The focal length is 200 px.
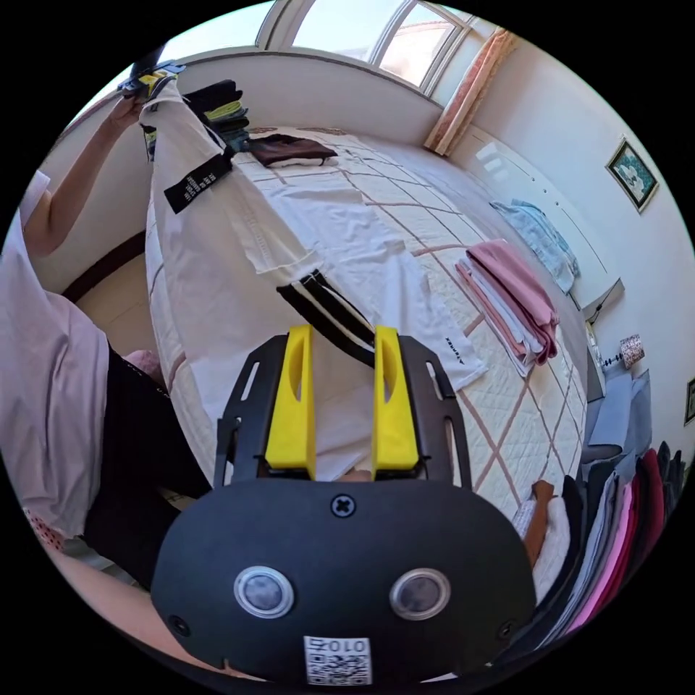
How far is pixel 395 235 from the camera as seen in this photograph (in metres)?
0.478

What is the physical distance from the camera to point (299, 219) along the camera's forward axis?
0.406 m

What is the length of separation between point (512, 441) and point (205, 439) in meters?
0.600

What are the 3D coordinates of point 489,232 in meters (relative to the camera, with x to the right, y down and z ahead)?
(0.745, -0.652, 0.793)

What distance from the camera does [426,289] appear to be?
16.71 inches

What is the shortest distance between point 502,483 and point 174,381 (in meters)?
0.655

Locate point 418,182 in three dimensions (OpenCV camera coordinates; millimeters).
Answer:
(353, -880, 765)

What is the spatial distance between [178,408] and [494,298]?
71.6cm

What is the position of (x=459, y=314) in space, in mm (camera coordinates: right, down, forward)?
(263, -98, 432)

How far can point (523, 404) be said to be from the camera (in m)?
0.395

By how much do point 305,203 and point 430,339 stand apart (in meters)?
0.464

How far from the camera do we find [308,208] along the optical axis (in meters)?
0.434

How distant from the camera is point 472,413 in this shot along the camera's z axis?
0.338m

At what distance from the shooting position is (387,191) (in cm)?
60.0

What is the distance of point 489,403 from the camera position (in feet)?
1.184

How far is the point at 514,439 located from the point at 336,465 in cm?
41.2

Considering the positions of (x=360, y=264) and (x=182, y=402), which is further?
(x=360, y=264)

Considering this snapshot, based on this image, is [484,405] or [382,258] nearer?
[484,405]

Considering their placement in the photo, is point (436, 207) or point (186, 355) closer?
point (186, 355)

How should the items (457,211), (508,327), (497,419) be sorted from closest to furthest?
(497,419)
(508,327)
(457,211)

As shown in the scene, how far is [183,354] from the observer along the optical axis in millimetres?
254

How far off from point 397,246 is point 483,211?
3.752ft

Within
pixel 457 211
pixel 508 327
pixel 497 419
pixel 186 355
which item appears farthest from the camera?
pixel 457 211
